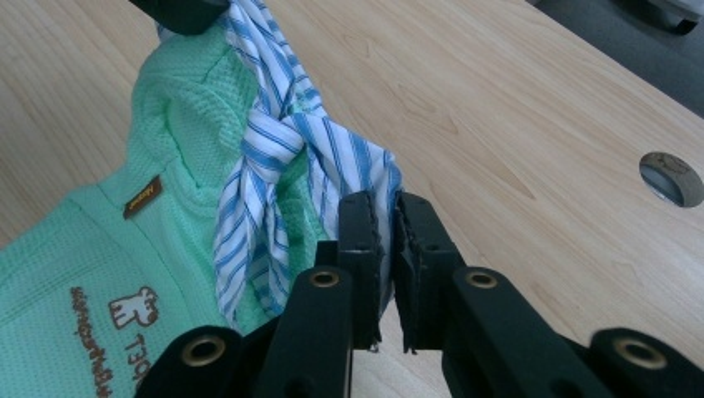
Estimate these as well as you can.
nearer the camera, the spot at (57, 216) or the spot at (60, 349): spot at (60, 349)
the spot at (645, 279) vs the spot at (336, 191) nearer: spot at (336, 191)
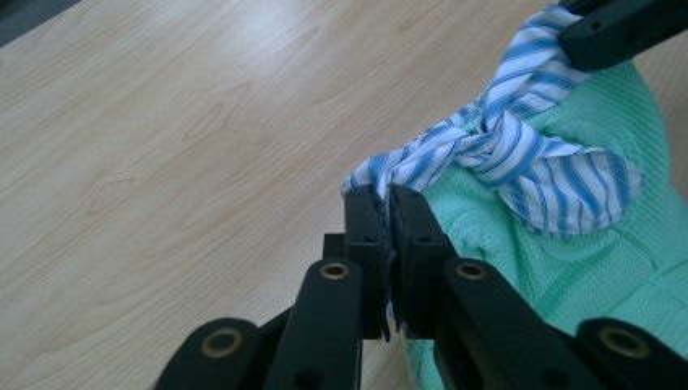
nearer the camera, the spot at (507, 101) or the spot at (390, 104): spot at (507, 101)
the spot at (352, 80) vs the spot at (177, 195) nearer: spot at (177, 195)
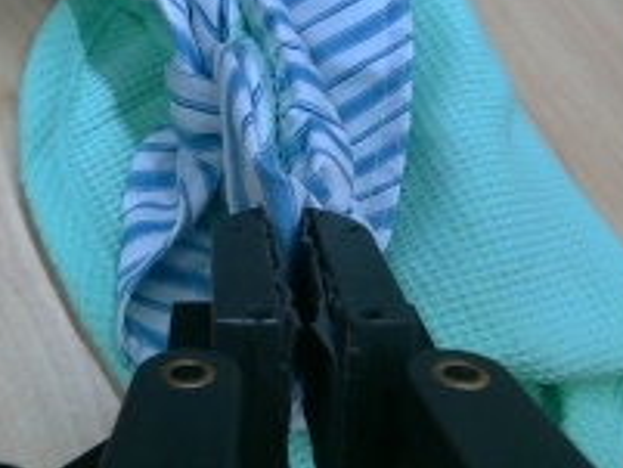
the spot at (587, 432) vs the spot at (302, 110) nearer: spot at (302, 110)
